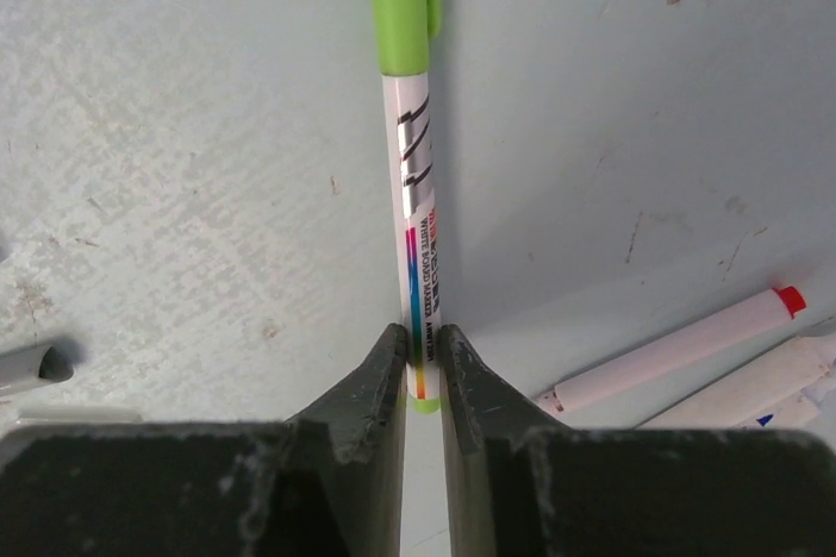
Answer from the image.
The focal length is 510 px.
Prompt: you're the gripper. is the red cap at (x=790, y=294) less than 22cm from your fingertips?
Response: yes

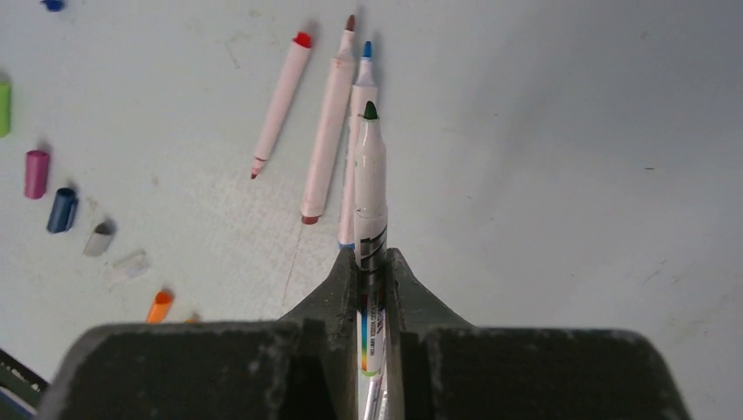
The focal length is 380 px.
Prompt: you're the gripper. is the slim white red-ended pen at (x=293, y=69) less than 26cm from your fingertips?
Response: yes

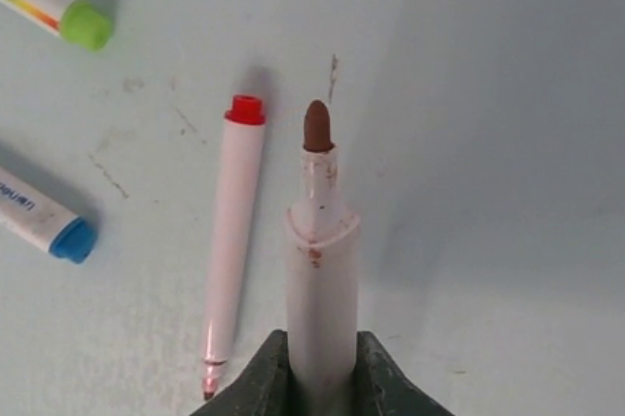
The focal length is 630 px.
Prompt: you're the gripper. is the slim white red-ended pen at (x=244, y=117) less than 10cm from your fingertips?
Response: yes

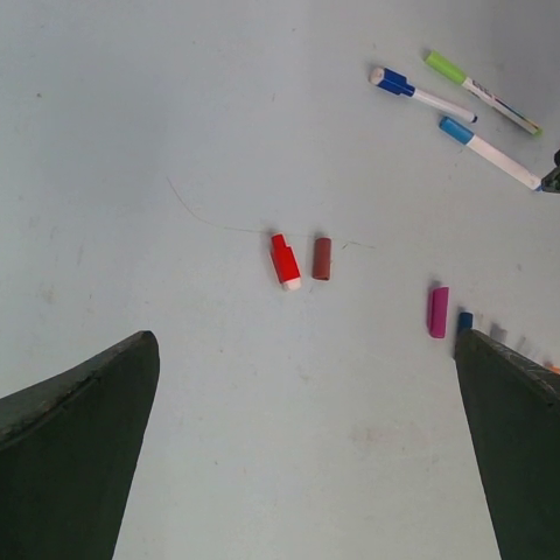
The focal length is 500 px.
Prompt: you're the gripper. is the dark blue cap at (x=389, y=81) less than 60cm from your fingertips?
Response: yes

